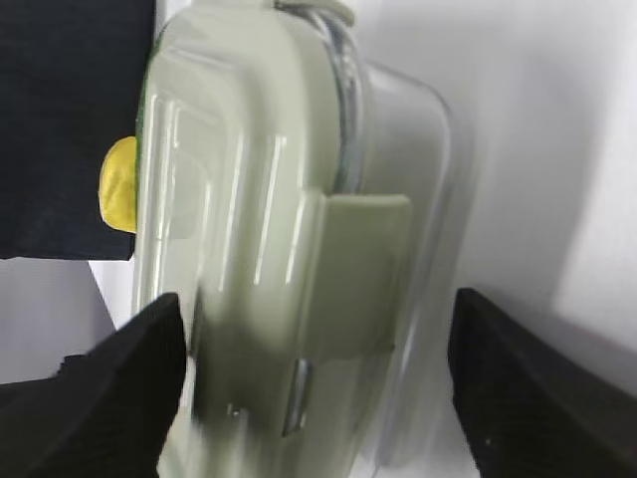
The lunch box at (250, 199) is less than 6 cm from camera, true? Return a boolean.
false
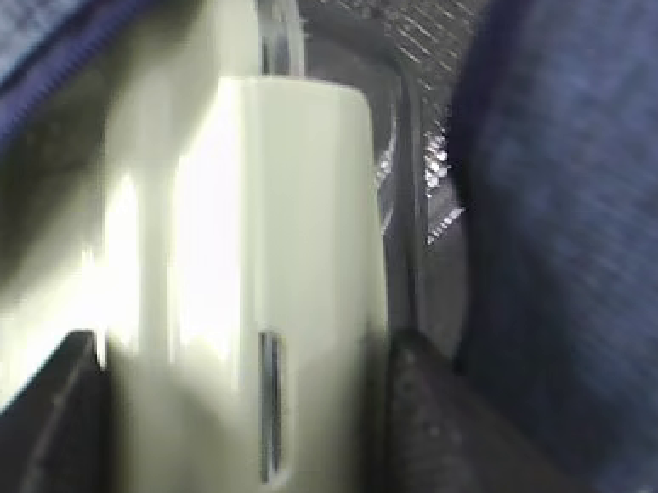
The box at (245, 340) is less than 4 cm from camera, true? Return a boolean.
false
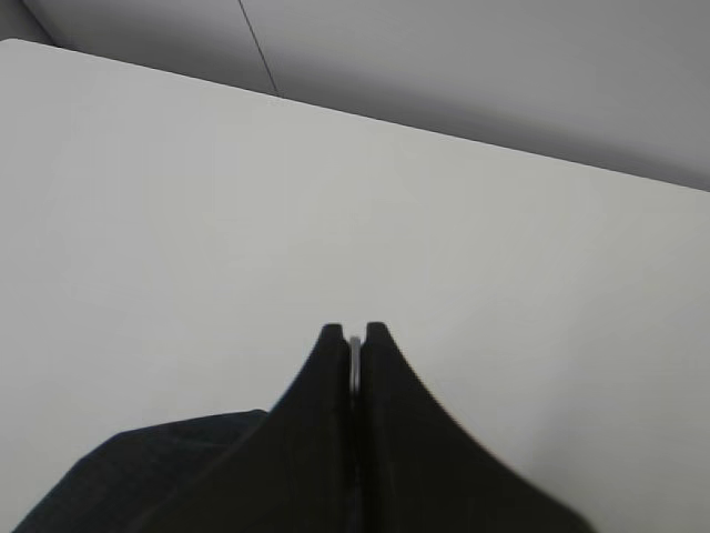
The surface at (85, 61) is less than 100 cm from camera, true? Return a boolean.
true
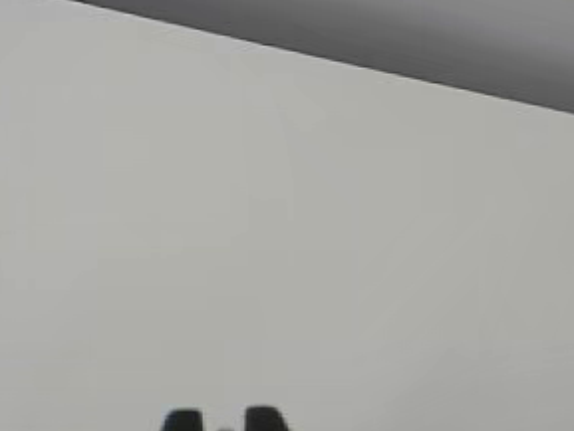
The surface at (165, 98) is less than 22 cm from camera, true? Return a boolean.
false
